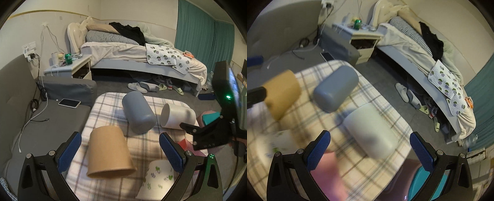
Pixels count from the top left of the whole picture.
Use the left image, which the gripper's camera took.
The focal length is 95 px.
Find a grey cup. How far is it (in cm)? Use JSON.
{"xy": [138, 111], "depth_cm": 22.4}
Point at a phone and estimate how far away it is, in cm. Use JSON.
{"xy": [69, 103], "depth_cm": 60.1}
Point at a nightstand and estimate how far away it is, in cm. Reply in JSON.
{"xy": [69, 68], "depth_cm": 70.4}
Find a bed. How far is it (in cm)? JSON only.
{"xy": [138, 54], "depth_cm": 107.7}
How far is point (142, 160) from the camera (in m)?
0.194
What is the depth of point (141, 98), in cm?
25.6
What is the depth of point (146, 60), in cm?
108.6
